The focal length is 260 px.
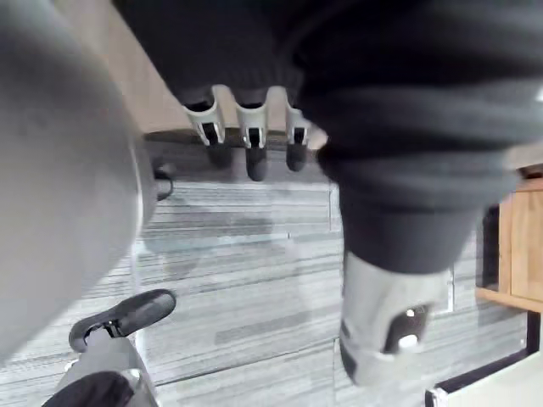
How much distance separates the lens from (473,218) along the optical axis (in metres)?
0.05

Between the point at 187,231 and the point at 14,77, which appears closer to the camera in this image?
the point at 14,77

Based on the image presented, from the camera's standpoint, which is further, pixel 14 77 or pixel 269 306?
pixel 269 306

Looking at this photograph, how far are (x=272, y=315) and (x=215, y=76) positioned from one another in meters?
0.64

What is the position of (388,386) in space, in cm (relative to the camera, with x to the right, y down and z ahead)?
(31.4, 49.9, 73.2)

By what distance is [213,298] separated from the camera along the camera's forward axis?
1.939ft

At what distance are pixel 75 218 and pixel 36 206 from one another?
0.066ft

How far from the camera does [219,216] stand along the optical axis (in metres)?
0.60

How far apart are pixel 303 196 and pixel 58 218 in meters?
0.59

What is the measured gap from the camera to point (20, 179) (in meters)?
0.10

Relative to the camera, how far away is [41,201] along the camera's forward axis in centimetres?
10.5

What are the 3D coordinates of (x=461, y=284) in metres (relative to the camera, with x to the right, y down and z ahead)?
(0.580, 0.232, 0.814)

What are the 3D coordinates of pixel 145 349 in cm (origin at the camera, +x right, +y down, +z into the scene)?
(-28.5, 29.6, 54.9)

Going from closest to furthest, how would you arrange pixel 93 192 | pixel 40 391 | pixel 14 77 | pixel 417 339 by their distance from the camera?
pixel 417 339
pixel 14 77
pixel 93 192
pixel 40 391

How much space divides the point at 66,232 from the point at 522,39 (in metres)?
0.16

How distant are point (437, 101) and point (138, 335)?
2.160 feet

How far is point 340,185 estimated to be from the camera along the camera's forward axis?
5.9 cm

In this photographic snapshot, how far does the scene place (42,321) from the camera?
0.447 ft

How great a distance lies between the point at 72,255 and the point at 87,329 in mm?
475

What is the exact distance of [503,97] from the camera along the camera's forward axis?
0.04 m

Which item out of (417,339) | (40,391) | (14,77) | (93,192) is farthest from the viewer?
(40,391)

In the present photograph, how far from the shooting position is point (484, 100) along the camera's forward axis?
0.04m
